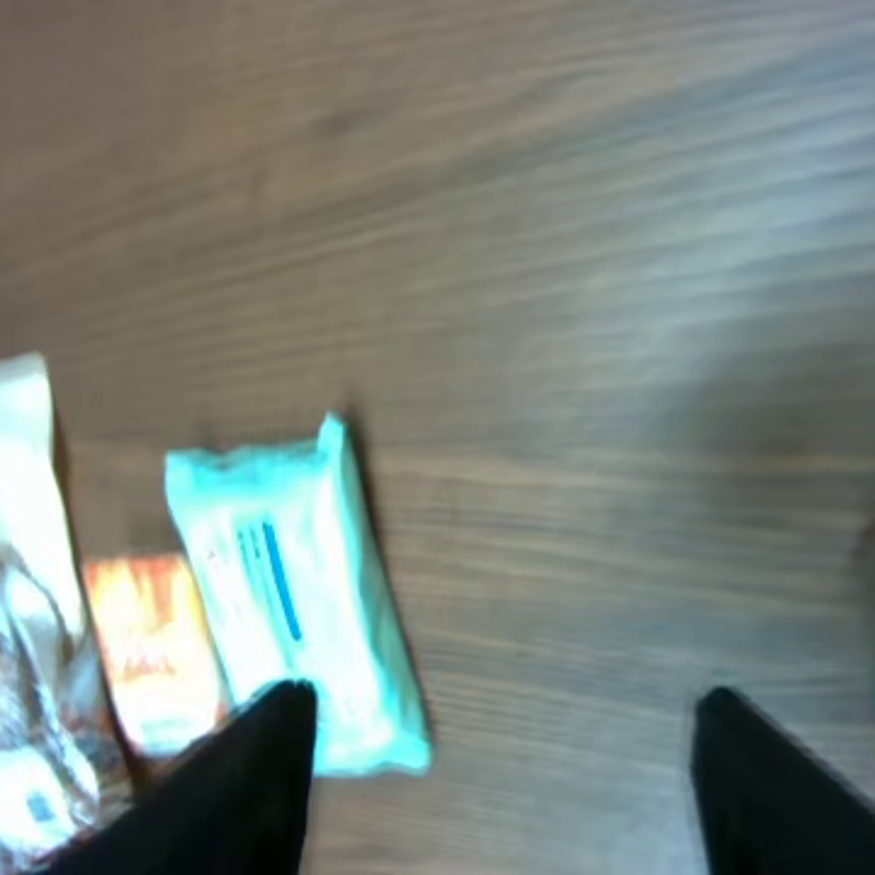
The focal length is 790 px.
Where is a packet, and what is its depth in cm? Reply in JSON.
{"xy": [266, 501], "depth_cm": 27.8}
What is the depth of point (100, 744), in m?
0.34
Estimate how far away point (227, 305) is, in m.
0.30
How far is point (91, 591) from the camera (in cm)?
30.9
